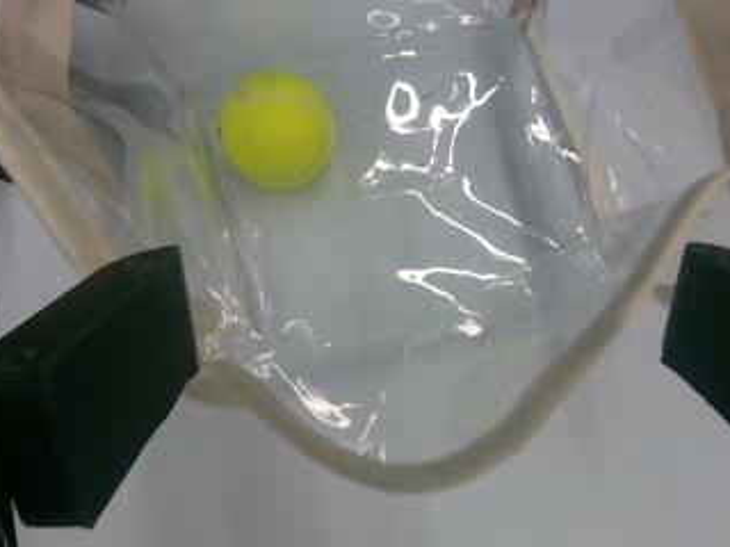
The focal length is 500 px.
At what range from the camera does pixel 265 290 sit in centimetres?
32.1

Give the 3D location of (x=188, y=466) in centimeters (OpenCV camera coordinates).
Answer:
(-10.5, 11.5, 30.2)

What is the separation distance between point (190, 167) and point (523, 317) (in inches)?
9.36

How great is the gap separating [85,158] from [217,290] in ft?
0.551

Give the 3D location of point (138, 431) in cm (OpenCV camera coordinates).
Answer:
(-3.2, 2.3, 7.3)

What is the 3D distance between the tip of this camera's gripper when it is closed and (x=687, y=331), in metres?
0.050

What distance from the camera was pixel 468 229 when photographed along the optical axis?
322 millimetres

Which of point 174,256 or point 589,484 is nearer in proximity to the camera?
point 174,256

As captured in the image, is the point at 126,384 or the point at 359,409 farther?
the point at 359,409

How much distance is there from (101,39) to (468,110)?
25.3 centimetres

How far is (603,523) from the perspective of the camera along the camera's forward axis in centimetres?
29.0

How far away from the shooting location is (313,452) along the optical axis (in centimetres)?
30.2

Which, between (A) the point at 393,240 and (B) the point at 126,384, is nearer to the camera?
(B) the point at 126,384

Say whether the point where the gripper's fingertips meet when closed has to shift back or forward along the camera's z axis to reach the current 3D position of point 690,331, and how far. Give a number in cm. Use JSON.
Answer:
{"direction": "back", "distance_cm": 2.9}

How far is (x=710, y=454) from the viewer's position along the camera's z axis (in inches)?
11.58

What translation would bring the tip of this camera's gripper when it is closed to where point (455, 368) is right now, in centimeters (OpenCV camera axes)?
(4.1, 5.3, 19.6)

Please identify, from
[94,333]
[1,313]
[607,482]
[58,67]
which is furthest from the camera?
[1,313]

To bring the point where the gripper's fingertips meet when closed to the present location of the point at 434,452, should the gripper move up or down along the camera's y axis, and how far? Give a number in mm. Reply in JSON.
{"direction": "down", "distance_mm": 103}

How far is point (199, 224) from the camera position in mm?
327

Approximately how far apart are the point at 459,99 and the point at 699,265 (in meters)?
0.284

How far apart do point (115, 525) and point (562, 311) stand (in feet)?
0.983

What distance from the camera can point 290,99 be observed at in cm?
27.3

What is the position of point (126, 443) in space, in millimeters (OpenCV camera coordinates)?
(-33, 24, 70)

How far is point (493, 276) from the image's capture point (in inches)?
12.43

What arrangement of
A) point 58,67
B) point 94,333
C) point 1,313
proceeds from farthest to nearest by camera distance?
point 1,313
point 58,67
point 94,333

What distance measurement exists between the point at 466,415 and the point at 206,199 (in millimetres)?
217

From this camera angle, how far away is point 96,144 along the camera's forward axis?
16.5 cm
